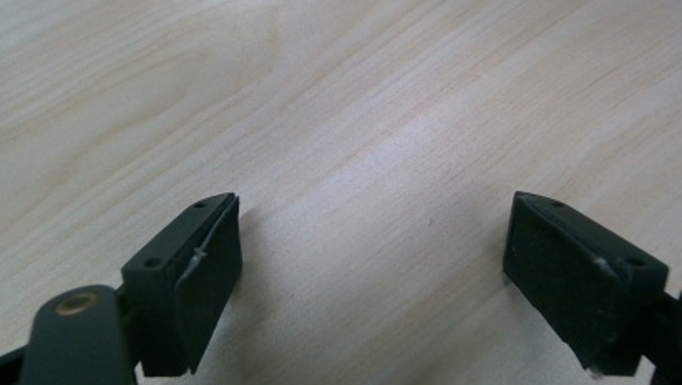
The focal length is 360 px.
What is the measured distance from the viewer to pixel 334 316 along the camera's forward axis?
3.92 inches

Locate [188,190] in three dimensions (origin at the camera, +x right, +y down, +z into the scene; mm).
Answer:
(-46, -1, 108)

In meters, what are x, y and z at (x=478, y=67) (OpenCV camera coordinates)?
(0.047, -0.042, 0.121)

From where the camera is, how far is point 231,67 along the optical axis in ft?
0.392

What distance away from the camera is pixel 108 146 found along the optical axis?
0.364ft

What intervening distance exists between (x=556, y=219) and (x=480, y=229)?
3.3 centimetres

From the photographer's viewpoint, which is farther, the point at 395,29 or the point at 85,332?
the point at 395,29

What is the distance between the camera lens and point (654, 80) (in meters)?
0.122

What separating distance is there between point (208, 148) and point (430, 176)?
6.9cm

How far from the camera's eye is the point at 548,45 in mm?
125

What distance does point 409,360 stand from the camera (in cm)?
9.7

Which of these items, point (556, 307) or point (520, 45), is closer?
point (556, 307)

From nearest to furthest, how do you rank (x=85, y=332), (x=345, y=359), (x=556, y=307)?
(x=85, y=332) → (x=556, y=307) → (x=345, y=359)

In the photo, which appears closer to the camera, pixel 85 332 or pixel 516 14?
pixel 85 332

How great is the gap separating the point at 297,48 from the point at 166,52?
0.044 meters

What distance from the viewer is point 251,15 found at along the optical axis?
125 millimetres

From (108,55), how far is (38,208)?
0.177 ft

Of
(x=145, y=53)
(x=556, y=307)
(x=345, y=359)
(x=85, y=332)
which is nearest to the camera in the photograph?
(x=85, y=332)

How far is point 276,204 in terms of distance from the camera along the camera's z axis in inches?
4.22

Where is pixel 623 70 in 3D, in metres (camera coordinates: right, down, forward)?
(0.096, -0.042, 0.122)

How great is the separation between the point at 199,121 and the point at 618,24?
149 mm

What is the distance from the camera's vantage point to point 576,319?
70 mm

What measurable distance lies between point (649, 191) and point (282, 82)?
12.0 cm
